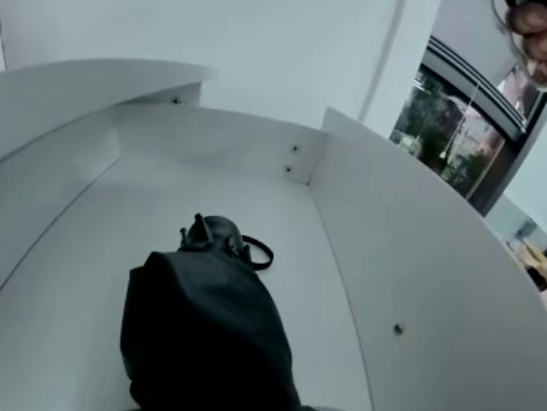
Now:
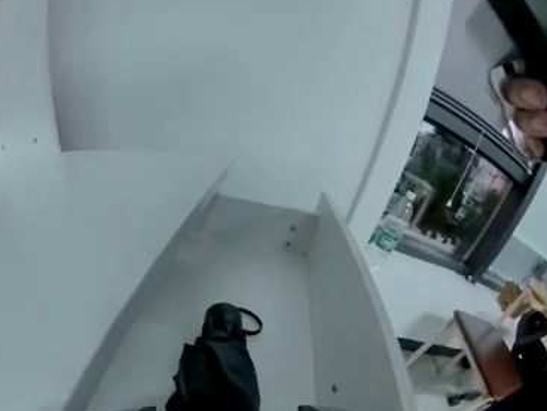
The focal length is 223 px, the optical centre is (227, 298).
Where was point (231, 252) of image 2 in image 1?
[219, 177]
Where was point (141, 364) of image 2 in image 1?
[102, 317]
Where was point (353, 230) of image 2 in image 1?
hidden
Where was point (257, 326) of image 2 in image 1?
[267, 258]
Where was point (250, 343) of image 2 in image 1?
[261, 274]
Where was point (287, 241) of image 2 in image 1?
[288, 166]
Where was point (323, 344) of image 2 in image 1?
[360, 276]
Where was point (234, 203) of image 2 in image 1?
[221, 116]
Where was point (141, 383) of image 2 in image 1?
[102, 346]
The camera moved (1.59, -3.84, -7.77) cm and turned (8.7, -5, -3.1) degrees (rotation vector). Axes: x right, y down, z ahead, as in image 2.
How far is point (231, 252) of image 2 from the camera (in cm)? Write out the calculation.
In image 1: (219, 177)
Lens distortion: too large to triangulate
Depth ≈ 37.4 cm
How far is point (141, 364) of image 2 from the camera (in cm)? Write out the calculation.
In image 1: (102, 317)
Lens distortion: too large to triangulate
Depth ≈ 22.0 cm
